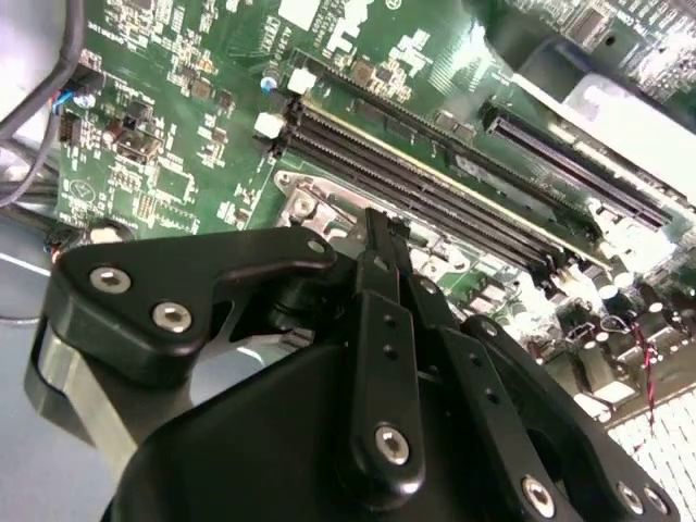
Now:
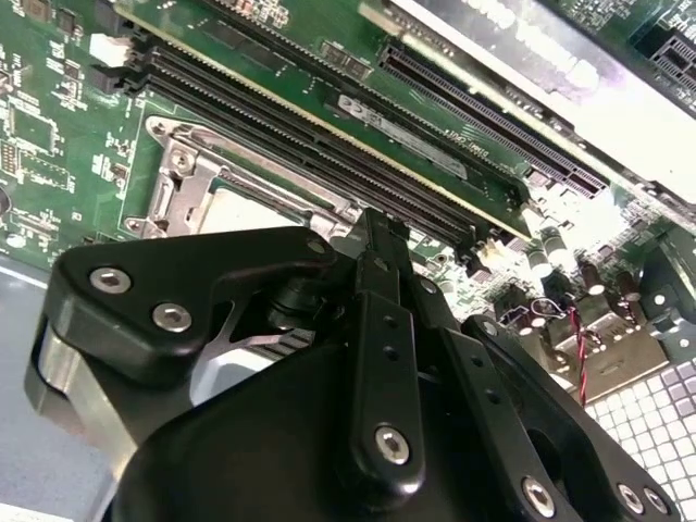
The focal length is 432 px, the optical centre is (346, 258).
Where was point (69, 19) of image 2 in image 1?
[226, 97]
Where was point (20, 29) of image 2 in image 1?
[182, 106]
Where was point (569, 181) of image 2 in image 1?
[637, 218]
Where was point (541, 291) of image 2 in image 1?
[602, 310]
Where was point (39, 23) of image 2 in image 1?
[201, 101]
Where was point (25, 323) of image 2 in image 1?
hidden
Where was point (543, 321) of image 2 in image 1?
[606, 336]
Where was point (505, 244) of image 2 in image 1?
[582, 271]
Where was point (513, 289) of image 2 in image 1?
[579, 308]
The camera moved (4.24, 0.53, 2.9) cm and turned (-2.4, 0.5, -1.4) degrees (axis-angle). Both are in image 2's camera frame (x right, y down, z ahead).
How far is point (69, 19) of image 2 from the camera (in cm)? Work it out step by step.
Same point in image 1: (226, 97)
Lens distortion: small
Corrected for the turn = (226, 97) rotated by (2.4, -0.5, 1.4) degrees = (224, 73)
Shift in x = 224 − 69 = 155 px
Pixels from centre = 224 − 346 = -122 px
Depth = (focal length × move right − pixels from centre × move ahead) ÷ shift = (432 × 4.24 − (-122) × 2.9) ÷ 155 = (1831.68 − (-353.8)) ÷ 155 = 2185.48 ÷ 155 = 14.1 cm
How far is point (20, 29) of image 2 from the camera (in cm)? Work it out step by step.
Same point in image 1: (182, 106)
Lens distortion: small
Corrected for the turn = (182, 106) rotated by (2.4, -0.5, 1.4) degrees = (179, 81)
Shift in x = 179 − 20 = 159 px
Pixels from centre = 179 − 346 = -167 px
Depth = (focal length × move right − pixels from centre × move ahead) ÷ shift = (432 × 4.24 − (-167) × 2.9) ÷ 159 = (1831.68 − (-484.3)) ÷ 159 = 2315.98 ÷ 159 = 14.6 cm
